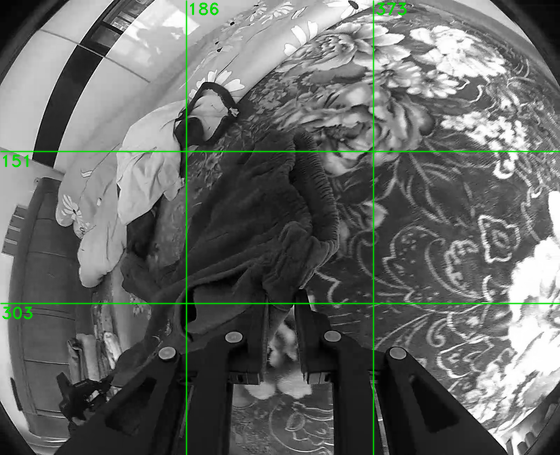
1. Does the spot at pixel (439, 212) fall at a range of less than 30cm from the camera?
Yes.
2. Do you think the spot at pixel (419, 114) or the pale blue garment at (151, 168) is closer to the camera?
The spot at pixel (419, 114).
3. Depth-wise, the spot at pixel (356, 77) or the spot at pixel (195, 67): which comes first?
The spot at pixel (356, 77).
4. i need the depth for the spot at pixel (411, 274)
17.1cm.
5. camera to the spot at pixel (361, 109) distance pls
23.7cm.
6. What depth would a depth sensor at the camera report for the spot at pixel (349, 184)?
23.0cm.
